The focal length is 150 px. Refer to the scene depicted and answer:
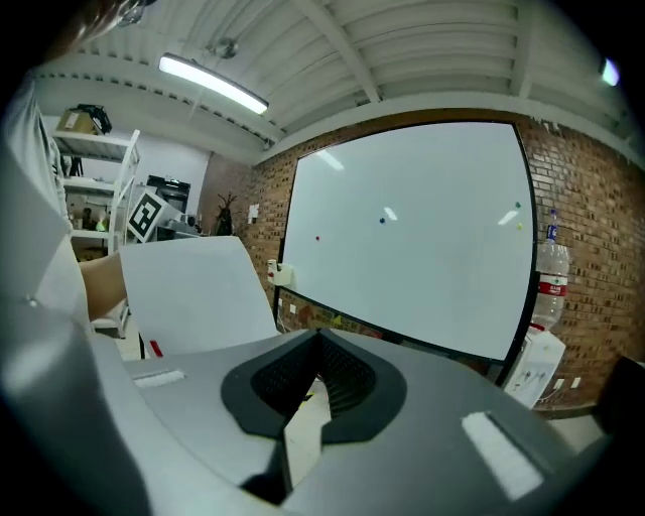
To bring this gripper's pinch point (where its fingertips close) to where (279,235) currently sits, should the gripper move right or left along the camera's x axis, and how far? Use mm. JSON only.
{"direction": "left", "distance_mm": 488}

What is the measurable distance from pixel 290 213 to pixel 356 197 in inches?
16.69

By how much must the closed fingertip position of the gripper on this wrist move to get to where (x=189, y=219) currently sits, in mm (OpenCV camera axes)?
(-220, -118, 101)

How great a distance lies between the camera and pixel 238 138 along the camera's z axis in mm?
1712

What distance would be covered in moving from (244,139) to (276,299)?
2.352 m

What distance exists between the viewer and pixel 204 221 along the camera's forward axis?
3663 mm

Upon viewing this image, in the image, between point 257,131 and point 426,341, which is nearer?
point 426,341

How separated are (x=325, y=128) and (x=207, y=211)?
153.44 inches

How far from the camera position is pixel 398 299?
1.639ft

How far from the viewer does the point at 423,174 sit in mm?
451

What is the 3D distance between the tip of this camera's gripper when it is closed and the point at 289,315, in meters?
1.604

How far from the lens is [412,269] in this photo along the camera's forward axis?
0.477m

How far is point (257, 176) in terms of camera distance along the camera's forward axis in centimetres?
207.3

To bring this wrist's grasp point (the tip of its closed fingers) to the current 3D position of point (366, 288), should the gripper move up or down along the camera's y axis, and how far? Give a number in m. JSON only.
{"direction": "down", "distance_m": 0.071}

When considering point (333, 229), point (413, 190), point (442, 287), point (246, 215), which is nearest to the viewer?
point (442, 287)

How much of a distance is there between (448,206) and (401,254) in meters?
0.232

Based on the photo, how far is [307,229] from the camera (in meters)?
0.792

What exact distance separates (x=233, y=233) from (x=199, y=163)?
4573 millimetres

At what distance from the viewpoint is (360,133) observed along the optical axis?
1.160 metres

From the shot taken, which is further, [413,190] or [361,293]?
[361,293]

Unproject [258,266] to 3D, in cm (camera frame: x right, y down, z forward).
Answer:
(-85.6, 12.4, 194.1)

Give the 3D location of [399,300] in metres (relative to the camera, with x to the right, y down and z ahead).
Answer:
(0.273, 0.155, 0.497)

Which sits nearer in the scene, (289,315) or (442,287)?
(442,287)

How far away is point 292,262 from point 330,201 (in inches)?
15.42

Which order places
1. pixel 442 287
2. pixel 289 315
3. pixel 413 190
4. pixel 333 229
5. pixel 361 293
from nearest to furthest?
pixel 442 287
pixel 413 190
pixel 361 293
pixel 333 229
pixel 289 315

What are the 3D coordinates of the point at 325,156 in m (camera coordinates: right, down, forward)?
(0.013, -0.547, 0.740)

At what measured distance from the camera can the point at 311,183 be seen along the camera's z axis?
79.0 centimetres
